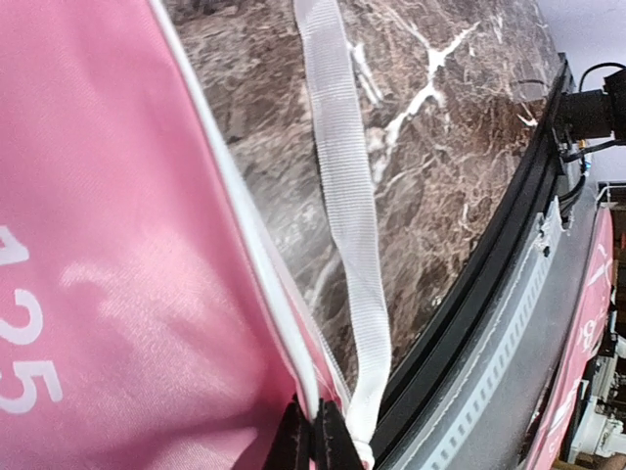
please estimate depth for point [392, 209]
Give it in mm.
I'd estimate 151 millimetres.
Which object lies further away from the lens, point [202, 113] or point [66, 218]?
Point [202, 113].
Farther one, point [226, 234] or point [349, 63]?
Looks like point [349, 63].
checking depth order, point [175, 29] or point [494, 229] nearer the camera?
Point [175, 29] is closest.
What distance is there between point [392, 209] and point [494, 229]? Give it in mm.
Straight line: 110 millimetres.
